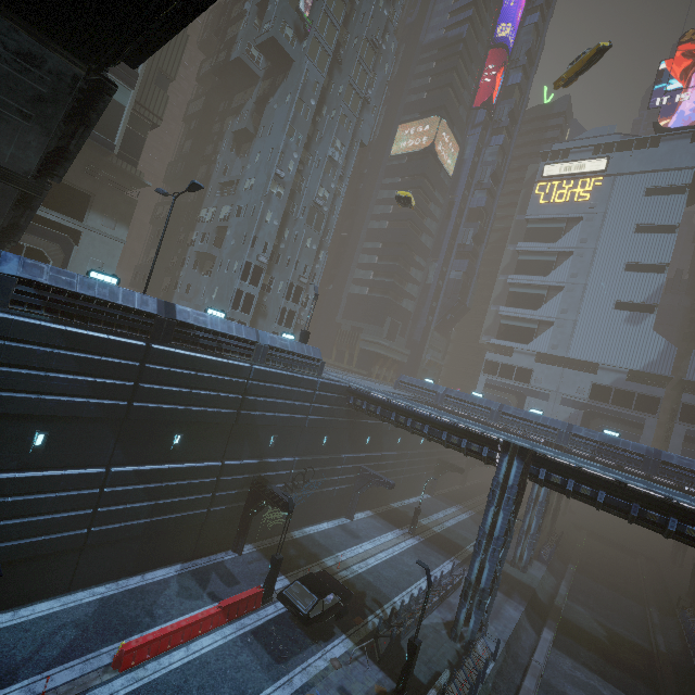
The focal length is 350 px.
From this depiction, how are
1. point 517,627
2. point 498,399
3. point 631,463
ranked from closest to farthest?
point 517,627, point 631,463, point 498,399

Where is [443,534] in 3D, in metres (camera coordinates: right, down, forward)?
(9.52, 18.56, 34.44)

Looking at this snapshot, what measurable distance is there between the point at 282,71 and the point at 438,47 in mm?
40494

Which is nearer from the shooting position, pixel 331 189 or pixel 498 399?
pixel 331 189

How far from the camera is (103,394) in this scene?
49.9 feet

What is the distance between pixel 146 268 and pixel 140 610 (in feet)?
131

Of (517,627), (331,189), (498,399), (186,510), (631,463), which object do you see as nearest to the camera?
(186,510)

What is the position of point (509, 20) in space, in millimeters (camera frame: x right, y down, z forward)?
(29929, -60359, 64062)

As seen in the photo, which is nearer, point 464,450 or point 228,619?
point 228,619

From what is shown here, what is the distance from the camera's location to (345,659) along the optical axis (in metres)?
16.8

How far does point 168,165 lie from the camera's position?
156 ft

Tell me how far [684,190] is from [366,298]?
4839 cm

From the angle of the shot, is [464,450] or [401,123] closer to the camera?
[464,450]

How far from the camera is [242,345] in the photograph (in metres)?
20.5

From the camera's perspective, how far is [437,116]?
189 feet

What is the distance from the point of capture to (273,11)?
3484cm

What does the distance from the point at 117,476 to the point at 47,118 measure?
1482 cm

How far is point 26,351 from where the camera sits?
1301cm

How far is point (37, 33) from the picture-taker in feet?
34.8

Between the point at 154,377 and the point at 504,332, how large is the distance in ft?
191

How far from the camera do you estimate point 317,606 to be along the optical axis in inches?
671

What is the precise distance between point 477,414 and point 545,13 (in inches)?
3153

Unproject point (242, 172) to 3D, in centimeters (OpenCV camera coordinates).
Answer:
(-1235, -2068, 4097)
